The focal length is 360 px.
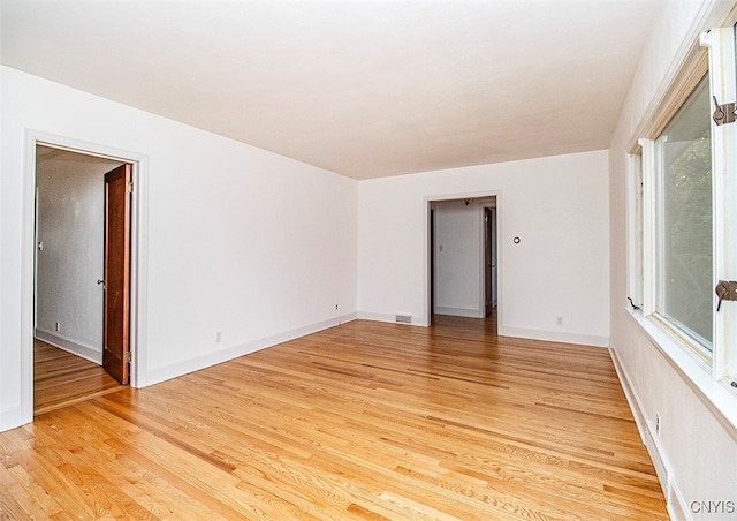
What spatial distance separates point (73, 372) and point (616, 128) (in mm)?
6209

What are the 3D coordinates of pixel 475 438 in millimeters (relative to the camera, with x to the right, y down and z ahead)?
(715, 1193, 2443)

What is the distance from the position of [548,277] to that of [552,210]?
935 millimetres

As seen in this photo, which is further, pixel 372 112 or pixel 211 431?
pixel 372 112

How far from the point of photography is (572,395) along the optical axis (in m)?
3.14

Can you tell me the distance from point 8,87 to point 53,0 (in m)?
1.17

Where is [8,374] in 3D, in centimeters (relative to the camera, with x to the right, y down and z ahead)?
(-258, 81, 261)

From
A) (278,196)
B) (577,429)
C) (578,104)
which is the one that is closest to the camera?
(577,429)

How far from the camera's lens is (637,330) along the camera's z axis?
2.78 meters

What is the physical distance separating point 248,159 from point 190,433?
3.13m

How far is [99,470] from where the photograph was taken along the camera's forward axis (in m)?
2.10

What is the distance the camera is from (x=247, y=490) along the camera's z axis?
6.32ft

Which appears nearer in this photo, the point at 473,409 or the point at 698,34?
the point at 698,34

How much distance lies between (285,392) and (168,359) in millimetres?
1310

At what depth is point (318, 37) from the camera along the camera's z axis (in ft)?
7.27

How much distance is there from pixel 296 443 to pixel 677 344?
7.58 feet

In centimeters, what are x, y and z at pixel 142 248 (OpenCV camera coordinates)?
(-212, -11, 342)

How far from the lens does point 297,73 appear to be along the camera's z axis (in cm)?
267

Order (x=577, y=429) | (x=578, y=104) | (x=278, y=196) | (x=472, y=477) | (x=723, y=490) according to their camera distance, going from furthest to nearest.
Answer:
(x=278, y=196)
(x=578, y=104)
(x=577, y=429)
(x=472, y=477)
(x=723, y=490)

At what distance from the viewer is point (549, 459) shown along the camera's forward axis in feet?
7.18

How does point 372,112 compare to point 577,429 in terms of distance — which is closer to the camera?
point 577,429

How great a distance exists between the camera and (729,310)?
53.7 inches

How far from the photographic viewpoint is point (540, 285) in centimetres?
517
